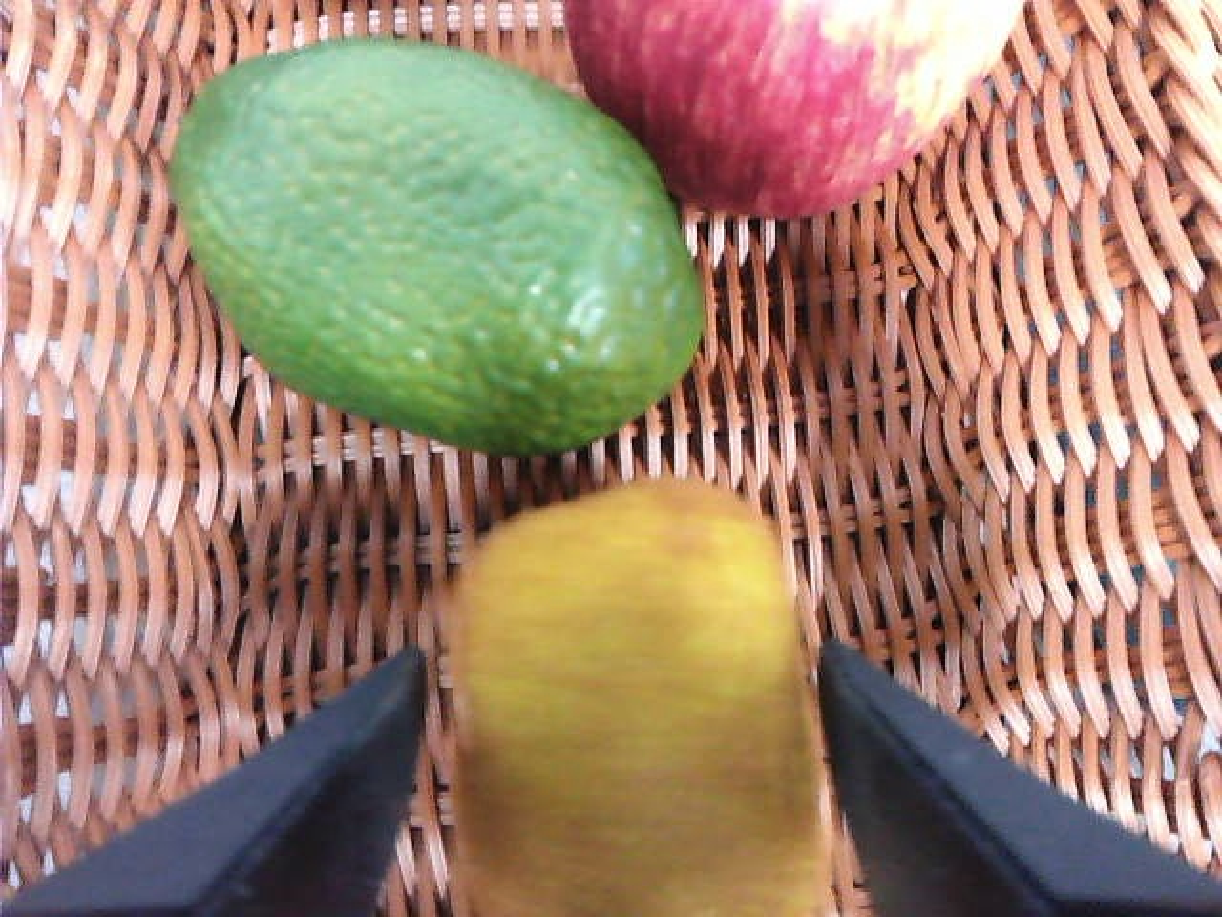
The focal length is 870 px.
How long would the green fruit be if I held it up to a ruler? -> 8.2 cm
how far is it the green fruit at (430, 237) to the yellowish fruit at (631, 698) -> 6.6 cm
What's the actual width across the green fruit? -> 5.5 cm
What's the camera depth reading for the green fruit? -> 11.6 cm
I'd like the distance from the camera to the yellowish fruit. -> 10.9 cm
